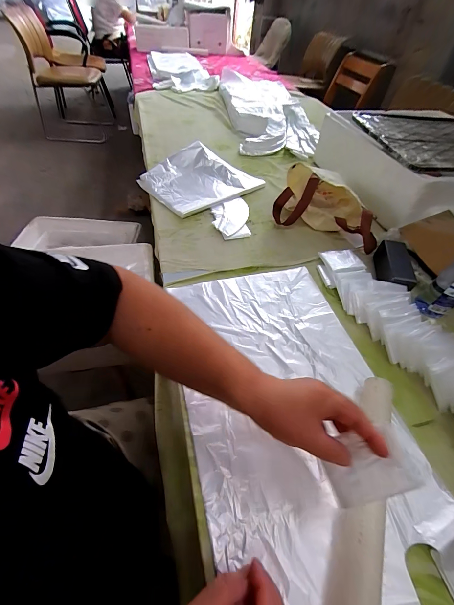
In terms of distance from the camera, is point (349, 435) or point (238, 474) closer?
point (349, 435)

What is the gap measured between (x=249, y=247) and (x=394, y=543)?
1.823ft

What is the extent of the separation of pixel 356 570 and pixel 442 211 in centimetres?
71.9

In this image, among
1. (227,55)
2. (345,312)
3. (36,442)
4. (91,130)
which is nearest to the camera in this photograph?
(36,442)

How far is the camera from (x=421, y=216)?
0.68 m

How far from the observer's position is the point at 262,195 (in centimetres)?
84.0

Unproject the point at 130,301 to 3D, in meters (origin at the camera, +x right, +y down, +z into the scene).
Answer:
(-0.109, -0.001, 0.318)

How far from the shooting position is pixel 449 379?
1.405 ft

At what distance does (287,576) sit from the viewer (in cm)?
30.4

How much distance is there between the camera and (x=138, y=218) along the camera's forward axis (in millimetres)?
1773

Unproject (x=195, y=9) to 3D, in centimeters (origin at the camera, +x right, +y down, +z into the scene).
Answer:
(-20.0, -186.4, 178.4)

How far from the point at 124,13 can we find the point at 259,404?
2722 mm

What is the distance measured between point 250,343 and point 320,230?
0.39m

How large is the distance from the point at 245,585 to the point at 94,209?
202.8cm

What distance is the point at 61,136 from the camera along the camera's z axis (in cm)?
229.8

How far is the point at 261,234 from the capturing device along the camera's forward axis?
0.71 metres

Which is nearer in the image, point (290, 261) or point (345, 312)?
point (345, 312)

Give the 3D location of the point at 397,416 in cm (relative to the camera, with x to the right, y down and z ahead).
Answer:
(25.4, 17.0, 41.9)

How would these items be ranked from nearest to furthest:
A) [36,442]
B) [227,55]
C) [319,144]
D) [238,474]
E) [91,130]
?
[36,442] → [238,474] → [319,144] → [227,55] → [91,130]

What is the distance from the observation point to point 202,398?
42.9 cm

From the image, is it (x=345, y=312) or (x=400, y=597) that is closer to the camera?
(x=400, y=597)

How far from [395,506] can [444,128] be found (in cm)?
98.2

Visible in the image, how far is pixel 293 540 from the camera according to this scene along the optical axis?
0.33 metres
